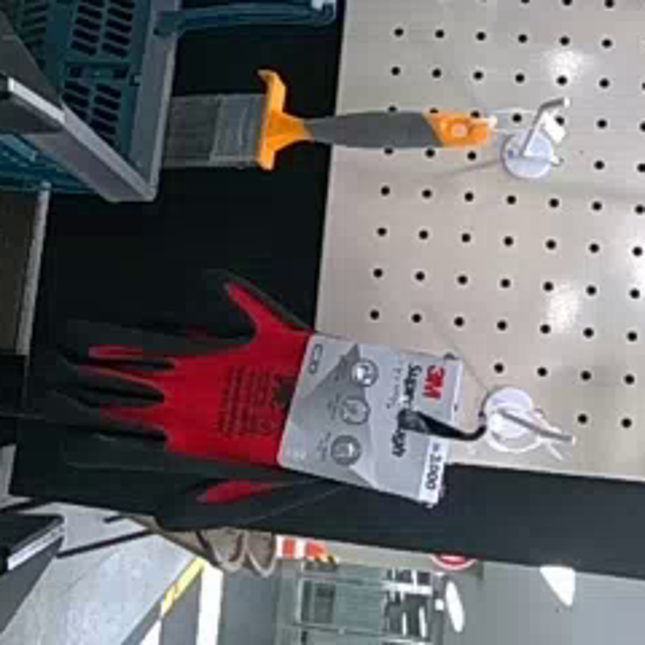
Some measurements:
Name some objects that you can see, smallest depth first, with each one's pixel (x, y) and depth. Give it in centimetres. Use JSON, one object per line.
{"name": "red black work glove", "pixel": [216, 391], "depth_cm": 32.3}
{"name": "orange handled paint brush", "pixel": [221, 130], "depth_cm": 38.5}
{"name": "white hook", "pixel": [520, 415], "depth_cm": 38.9}
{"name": "white hook", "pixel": [530, 151], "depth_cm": 39.8}

